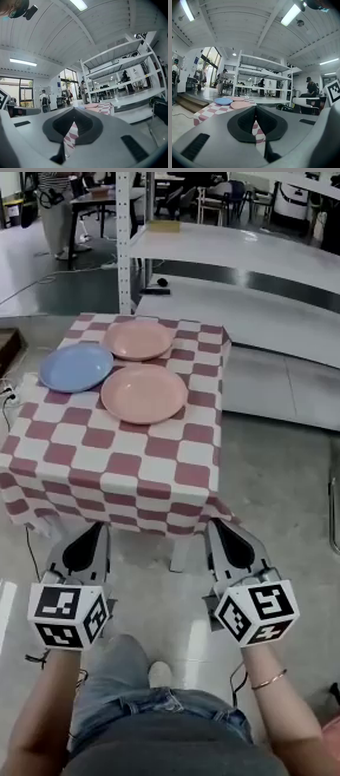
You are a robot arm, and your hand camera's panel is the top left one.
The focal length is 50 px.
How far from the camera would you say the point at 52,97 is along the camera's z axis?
2.867 m

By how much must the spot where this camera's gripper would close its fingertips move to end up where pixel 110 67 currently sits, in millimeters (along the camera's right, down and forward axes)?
(616, -410, 945)

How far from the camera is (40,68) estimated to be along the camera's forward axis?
2176mm

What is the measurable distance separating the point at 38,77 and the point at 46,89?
3.722 ft

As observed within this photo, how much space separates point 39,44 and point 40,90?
8.316 ft

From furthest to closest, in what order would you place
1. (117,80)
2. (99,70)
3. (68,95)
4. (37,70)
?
(117,80), (68,95), (37,70), (99,70)

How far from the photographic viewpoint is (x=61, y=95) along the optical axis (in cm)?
402.9

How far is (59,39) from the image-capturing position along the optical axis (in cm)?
120.1

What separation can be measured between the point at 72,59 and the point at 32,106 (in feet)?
12.390

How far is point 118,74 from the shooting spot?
5.994 m

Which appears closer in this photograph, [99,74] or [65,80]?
[99,74]

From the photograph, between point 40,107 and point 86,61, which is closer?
point 86,61

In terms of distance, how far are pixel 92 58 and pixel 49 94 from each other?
10.872 ft

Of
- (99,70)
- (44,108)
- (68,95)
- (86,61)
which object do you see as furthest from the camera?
(68,95)

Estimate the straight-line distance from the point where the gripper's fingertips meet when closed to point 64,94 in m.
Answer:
4.520

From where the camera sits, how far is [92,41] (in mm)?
1586

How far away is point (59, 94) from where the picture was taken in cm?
384.5

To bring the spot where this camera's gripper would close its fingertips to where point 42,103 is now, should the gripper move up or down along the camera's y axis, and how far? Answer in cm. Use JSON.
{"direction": "down", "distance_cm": 96.6}

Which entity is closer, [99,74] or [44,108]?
[99,74]

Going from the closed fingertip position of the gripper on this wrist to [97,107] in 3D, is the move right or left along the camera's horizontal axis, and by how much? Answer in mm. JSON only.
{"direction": "right", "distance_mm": 242}

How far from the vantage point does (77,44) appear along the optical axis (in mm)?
1679

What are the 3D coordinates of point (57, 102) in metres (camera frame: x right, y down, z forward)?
(-2.008, 1.457, 3.408)

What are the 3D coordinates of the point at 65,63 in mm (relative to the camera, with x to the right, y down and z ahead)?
(-1028, -1145, 2519)

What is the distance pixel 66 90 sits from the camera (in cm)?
453.7

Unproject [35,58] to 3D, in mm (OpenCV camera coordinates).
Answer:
(-2151, -1193, 1435)

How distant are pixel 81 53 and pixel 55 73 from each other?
7.452 ft

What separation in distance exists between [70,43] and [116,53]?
5.317 ft
